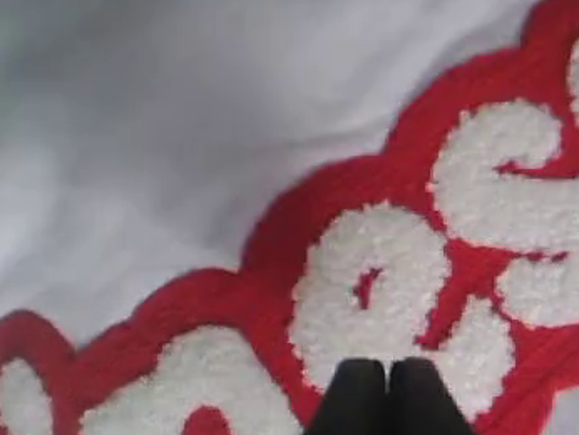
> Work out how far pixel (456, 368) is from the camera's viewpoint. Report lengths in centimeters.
19.1
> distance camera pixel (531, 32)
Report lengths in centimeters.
20.0
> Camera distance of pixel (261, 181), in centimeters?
21.2
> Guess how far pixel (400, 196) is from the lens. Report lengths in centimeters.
20.2
